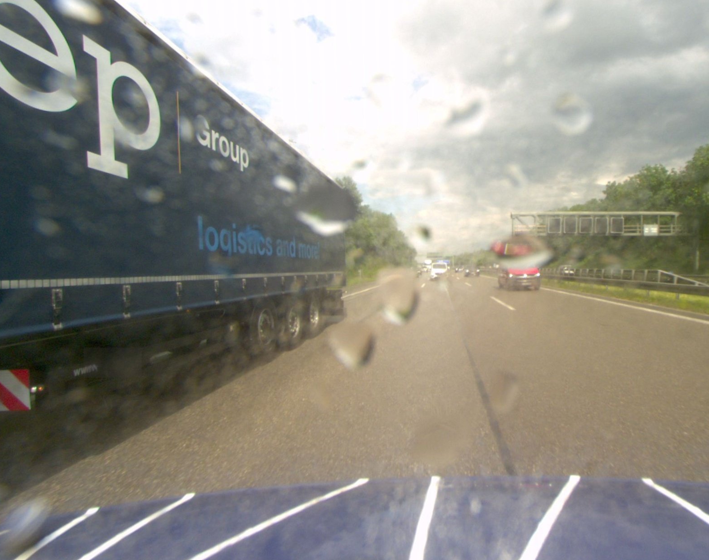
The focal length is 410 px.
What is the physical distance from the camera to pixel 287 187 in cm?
810

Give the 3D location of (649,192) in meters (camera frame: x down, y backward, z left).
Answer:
(-13.84, -57.13, -46.70)

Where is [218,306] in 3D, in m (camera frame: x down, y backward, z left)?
(0.33, -5.62, 1.63)

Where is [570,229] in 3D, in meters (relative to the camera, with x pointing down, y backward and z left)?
(-6.10, -45.20, -25.94)

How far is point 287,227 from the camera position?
8.07 m

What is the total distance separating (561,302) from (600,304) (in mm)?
1909

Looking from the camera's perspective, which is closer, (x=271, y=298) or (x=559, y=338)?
(x=271, y=298)

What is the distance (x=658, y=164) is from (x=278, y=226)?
75480 mm

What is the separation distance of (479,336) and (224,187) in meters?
6.21

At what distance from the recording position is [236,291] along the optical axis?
606 cm

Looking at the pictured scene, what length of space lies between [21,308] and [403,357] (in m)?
5.47

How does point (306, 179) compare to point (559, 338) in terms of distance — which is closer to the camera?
point (559, 338)

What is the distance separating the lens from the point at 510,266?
2538cm

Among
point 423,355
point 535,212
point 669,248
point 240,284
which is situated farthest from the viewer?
point 669,248

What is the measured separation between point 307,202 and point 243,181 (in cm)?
293

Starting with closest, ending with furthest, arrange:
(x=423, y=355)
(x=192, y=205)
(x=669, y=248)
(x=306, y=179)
1. (x=192, y=205)
2. (x=423, y=355)
3. (x=306, y=179)
4. (x=669, y=248)

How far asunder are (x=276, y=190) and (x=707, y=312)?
11543 millimetres

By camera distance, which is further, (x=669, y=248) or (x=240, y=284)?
(x=669, y=248)

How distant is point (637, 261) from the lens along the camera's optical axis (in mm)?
61420

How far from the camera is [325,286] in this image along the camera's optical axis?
34.0ft

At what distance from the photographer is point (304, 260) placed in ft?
29.2

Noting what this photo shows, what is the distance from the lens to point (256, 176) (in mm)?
6681

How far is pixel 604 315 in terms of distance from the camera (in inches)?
444
